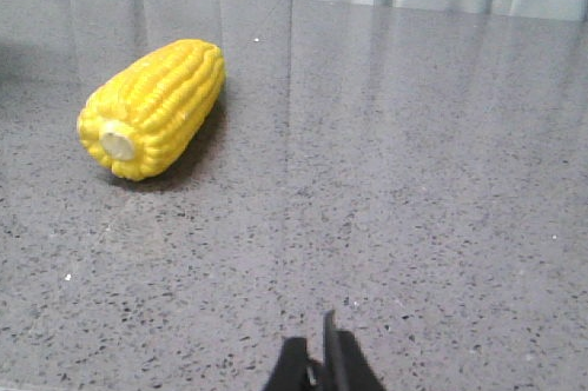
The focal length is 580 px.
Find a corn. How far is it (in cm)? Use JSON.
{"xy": [139, 121], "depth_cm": 27.8}
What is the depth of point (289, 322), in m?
0.220
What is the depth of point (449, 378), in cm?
20.1
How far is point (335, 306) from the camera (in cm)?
22.9
